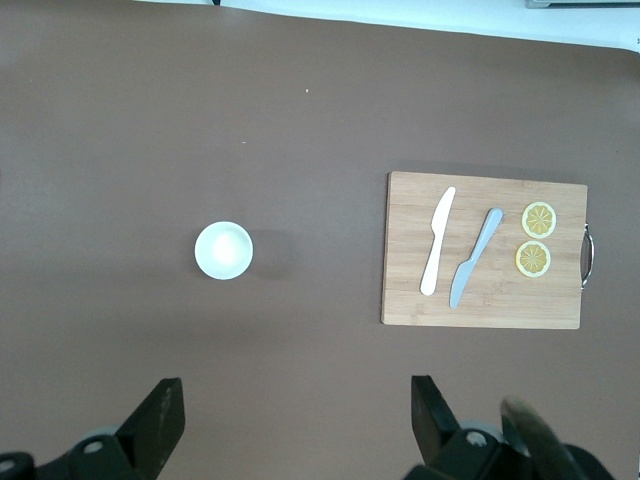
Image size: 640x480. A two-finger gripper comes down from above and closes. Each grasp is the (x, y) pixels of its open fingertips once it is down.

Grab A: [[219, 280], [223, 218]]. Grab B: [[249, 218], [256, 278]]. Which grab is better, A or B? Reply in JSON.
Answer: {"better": "A", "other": "slips"}

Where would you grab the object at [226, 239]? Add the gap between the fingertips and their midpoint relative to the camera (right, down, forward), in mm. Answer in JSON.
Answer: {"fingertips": [[223, 219], [233, 280]], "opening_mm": 90, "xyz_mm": [-138, 12, 568]}

